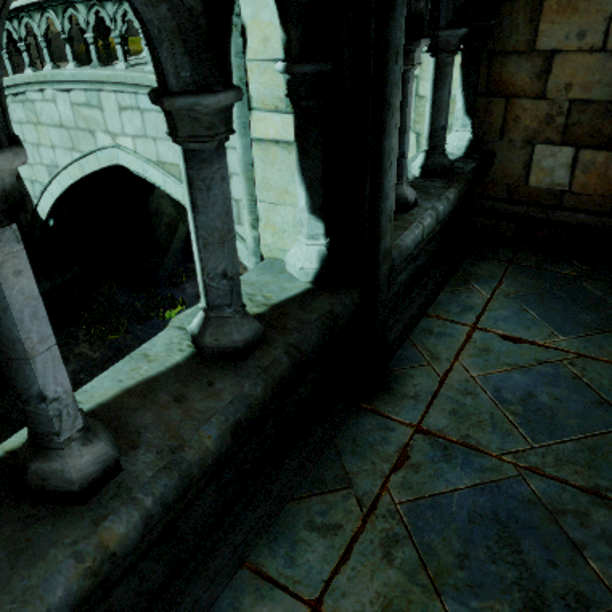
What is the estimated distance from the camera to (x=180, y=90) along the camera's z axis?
1949mm

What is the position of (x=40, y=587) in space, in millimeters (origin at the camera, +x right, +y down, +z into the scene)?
(-839, 885, 1611)

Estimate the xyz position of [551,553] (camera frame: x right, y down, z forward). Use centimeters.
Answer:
(126, 126, 271)

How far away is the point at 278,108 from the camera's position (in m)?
2.98

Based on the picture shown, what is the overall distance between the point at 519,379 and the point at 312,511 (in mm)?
1898

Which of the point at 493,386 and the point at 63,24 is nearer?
the point at 493,386

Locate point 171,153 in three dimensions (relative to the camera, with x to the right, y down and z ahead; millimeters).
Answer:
(-2313, -2613, 8635)

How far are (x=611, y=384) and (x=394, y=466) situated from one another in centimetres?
180

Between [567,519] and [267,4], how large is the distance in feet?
10.6

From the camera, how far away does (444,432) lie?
11.3 feet

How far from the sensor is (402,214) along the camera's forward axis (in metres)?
4.15

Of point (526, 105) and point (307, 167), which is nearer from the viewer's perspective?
point (307, 167)

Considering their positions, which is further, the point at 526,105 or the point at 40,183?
the point at 40,183

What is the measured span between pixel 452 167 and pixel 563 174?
1.43 m

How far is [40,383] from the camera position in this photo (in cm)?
167

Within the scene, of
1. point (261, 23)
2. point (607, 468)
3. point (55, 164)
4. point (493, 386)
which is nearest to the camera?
point (261, 23)

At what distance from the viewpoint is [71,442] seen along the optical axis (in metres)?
1.83

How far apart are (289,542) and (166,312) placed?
485 inches

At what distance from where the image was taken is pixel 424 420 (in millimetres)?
3537

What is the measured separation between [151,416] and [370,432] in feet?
5.47

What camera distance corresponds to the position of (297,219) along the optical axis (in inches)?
127

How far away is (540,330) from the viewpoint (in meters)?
4.40

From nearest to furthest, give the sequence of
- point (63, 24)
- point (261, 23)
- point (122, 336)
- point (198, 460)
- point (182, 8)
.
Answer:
point (182, 8) → point (198, 460) → point (261, 23) → point (63, 24) → point (122, 336)
